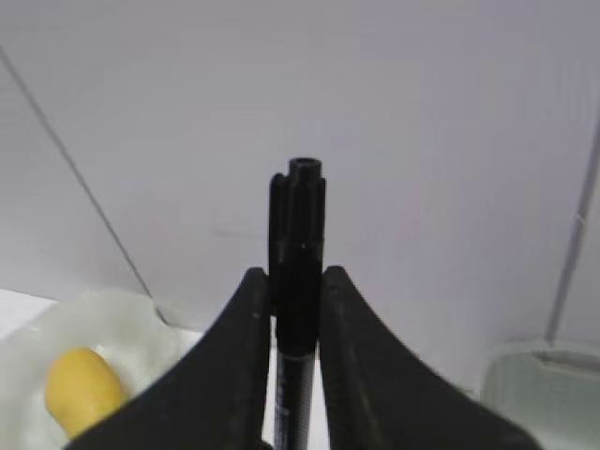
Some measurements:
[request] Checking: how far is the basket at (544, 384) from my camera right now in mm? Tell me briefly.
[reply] Looking through the camera, the basket at (544, 384) is about 386 mm away.
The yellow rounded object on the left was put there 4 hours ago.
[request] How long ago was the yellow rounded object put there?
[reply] 4 hours ago
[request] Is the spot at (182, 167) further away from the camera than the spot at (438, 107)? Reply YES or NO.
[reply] YES
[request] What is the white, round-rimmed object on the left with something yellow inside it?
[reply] It is a bowl or bowl-like container.
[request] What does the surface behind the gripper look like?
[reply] It is a plain, pale grey surface with a few darker lines across it.
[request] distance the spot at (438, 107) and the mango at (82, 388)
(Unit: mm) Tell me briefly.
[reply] From the spot at (438, 107) to the mango at (82, 388) it is 411 mm.
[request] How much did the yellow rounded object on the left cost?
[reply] The photo doesn't show what it cost, so I can't tell.
